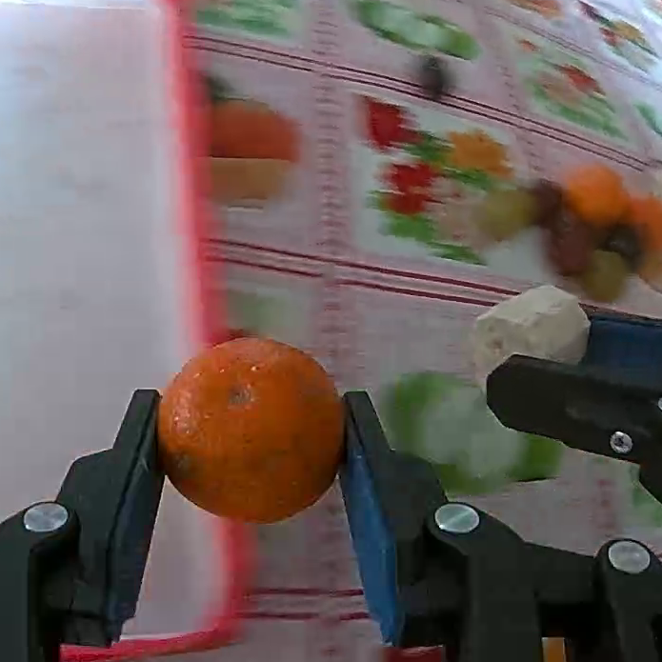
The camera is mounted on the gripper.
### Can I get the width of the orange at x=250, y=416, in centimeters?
3.4 centimeters.

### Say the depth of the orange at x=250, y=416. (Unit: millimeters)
98 millimeters.

